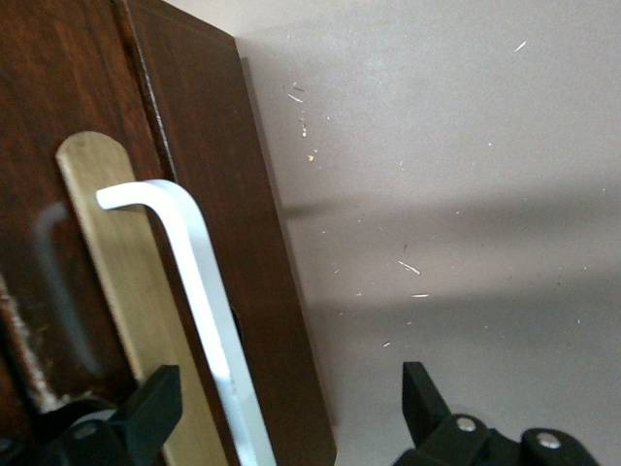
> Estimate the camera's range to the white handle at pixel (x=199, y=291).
12.9 cm.
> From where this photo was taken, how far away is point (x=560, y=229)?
23.2 cm.
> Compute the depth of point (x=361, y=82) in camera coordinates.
24.6 cm.
